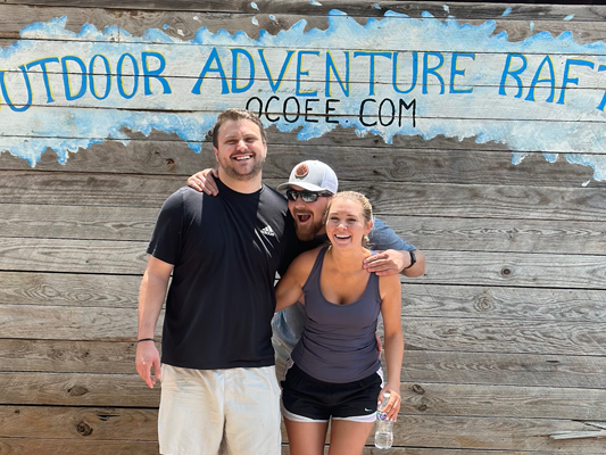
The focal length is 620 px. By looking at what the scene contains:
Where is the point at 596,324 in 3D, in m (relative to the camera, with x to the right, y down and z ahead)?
(1.60, 0.53, 3.40)

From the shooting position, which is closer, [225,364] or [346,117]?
[225,364]

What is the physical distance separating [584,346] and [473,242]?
83 centimetres

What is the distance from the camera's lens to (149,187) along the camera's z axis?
3.34 meters

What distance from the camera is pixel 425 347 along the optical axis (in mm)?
3403

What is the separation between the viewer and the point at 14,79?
3.26m

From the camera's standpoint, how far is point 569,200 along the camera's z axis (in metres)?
3.36

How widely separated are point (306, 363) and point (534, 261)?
152 cm

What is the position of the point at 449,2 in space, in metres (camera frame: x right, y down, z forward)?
(0.77, -1.18, 3.26)

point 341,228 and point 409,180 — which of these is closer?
point 341,228

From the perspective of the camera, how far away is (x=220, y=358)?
2477 millimetres

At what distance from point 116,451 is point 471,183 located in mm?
2452

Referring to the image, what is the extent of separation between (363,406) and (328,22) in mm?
1946

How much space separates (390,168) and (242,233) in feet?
3.79

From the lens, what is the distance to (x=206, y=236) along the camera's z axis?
96.6 inches

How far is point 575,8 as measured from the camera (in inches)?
129

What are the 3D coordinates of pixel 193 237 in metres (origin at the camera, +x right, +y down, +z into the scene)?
(-0.43, 0.04, 2.46)

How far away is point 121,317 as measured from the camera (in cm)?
337

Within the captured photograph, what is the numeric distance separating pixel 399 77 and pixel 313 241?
1.12 m

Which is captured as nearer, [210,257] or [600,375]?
[210,257]

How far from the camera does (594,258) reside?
3.38 meters
